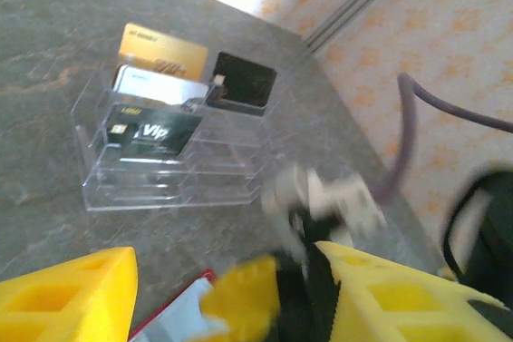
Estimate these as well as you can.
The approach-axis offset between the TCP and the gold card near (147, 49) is 0.228 meters.
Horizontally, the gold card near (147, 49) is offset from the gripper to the left.
